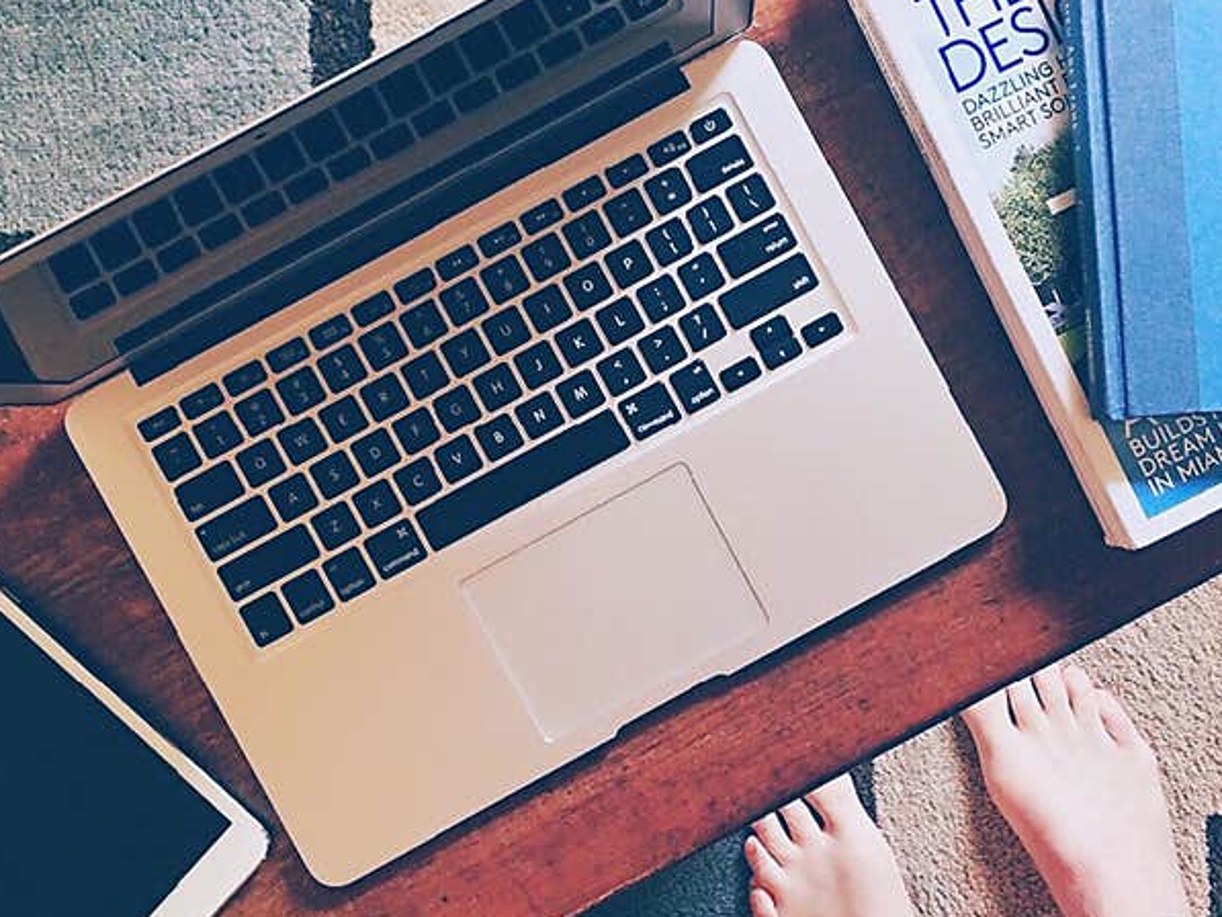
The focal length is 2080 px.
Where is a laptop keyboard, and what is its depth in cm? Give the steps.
Location: (490, 379)
Opposite edges: (195, 533), (784, 220)
Apparent size = sqrt((784 - 195)^2 + (533 - 220)^2) = 667 px
True size ≈ 27.5 cm
Depth = focal length * true size / apparent size = 2080 * 27.5 / 667 = 85.8 cm
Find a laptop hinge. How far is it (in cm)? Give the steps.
Location: (387, 226)
Opposite edges: (129, 365), (682, 74)
Apparent size = sqrt((682 - 129)^2 + (365 - 74)^2) = 625 px
True size ≈ 25.7 cm
Depth = focal length * true size / apparent size = 2080 * 25.7 / 625 = 85.5 cm
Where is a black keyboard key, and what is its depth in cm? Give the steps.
Location: (520, 479)
Opposite edges: (424, 533), (621, 426)
Apparent size = sqrt((621 - 424)^2 + (533 - 426)^2) = 224 px
True size ≈ 9.2 cm
Depth = focal length * true size / apparent size = 2080 * 9.2 / 224 = 85.4 cm
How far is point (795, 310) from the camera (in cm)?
85.9
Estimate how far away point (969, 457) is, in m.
0.87
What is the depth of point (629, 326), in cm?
85.6
